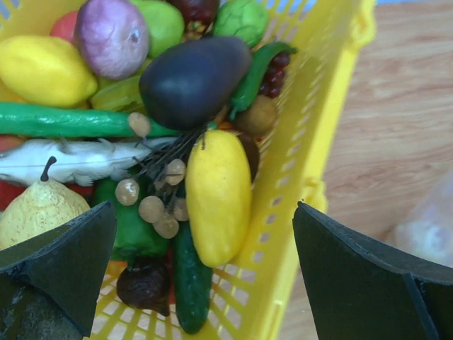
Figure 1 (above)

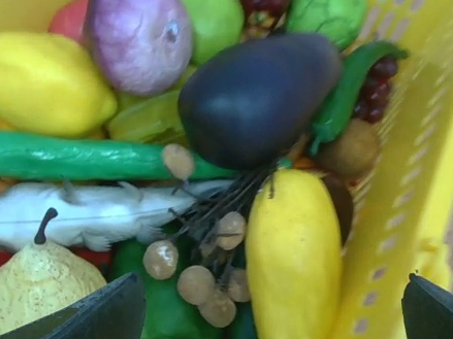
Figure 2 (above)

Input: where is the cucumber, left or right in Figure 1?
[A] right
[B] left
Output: [B]
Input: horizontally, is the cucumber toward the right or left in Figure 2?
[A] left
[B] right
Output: [A]
